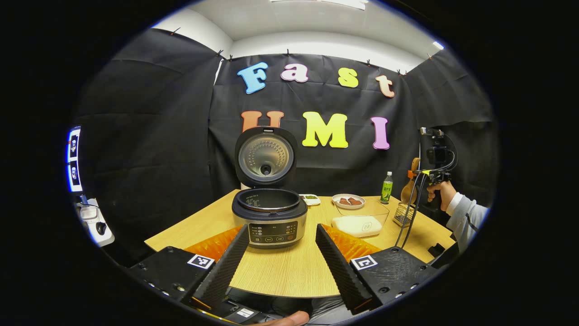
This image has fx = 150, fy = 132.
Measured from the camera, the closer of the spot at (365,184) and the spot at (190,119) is the spot at (190,119).
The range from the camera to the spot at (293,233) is 0.345 meters.
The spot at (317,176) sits 1.031 meters from the camera.
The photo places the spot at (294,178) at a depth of 1.032 meters.
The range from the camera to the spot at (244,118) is 0.985 meters.
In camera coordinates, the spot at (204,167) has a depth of 0.952 meters.
